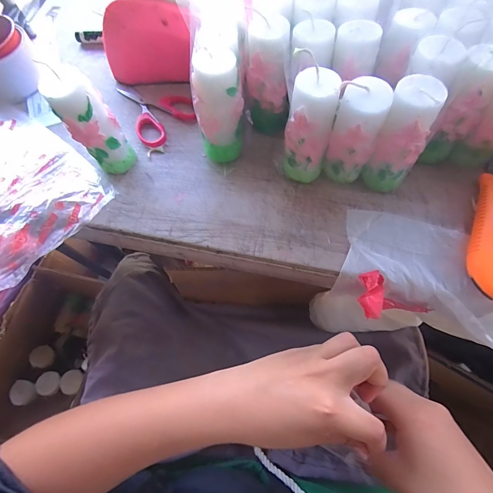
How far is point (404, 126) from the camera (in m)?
0.268
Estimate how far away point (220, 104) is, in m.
0.286
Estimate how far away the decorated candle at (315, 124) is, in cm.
28.9
